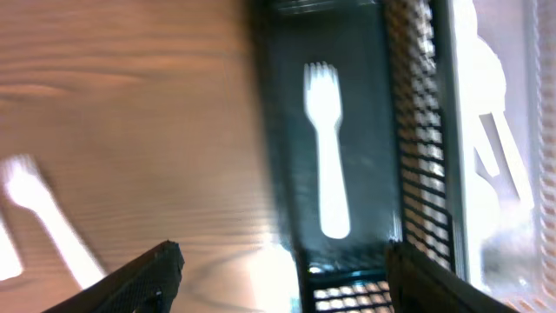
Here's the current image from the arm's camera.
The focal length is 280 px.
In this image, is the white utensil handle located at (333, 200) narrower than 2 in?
yep
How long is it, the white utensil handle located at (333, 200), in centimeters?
11 cm, roughly.
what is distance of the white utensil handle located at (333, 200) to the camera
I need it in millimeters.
The white utensil handle located at (333, 200) sits about 276 mm away.
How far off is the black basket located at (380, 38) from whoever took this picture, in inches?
Looks like 10 in.
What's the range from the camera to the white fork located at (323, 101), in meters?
0.26 m from the camera.
